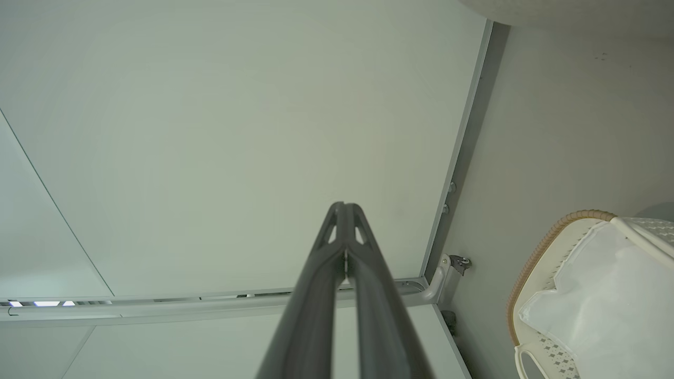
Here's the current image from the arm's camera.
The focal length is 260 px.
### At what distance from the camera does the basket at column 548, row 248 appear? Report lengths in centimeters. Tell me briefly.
The depth is 38.3 cm.

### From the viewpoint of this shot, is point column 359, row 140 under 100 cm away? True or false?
true

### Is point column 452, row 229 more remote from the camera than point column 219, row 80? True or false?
true

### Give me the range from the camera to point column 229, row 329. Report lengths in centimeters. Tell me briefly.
About 79.8 cm.

